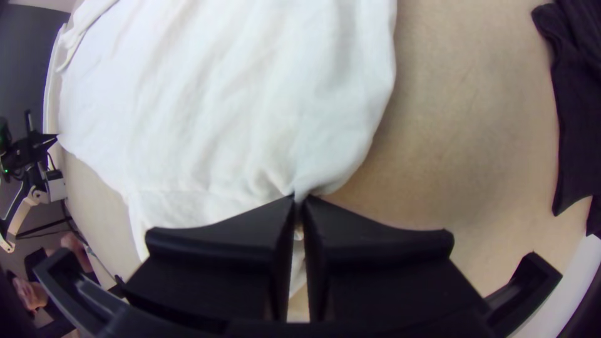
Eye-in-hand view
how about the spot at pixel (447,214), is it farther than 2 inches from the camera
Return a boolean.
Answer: true
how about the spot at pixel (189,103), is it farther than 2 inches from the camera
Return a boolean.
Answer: true
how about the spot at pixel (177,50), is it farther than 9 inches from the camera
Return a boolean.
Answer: false
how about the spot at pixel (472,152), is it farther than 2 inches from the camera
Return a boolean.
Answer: true
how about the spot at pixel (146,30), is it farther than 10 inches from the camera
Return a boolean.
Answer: false
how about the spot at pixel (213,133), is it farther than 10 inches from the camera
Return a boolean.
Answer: false
